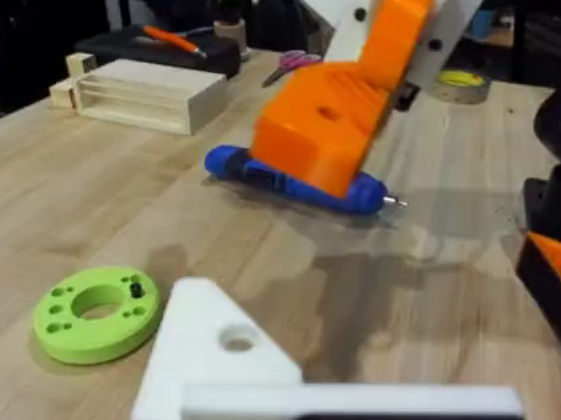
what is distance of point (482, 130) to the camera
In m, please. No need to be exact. 0.70 m.
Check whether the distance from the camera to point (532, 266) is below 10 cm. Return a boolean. False
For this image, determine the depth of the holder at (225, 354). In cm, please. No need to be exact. 13 cm.
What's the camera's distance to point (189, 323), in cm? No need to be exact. 14 cm.
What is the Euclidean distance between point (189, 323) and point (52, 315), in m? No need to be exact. 0.27 m.
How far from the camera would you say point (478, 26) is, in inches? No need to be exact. 69 in.
